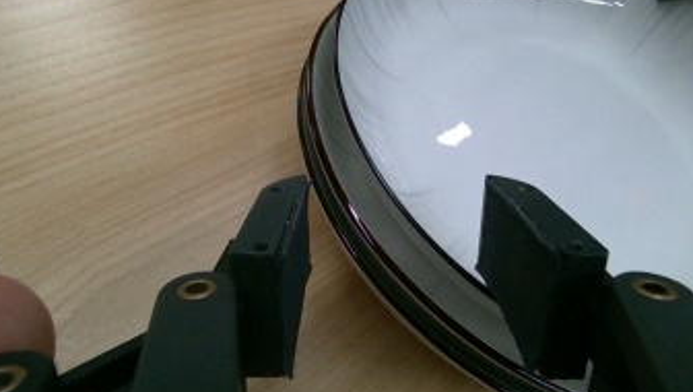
distance camera to the spot at 681,13 (inches) = 7.4
the spot at 427,265 distance from lens (inches) = 3.6
Euclidean the spot at 149,287–the spot at 562,5 (inches) = 7.9
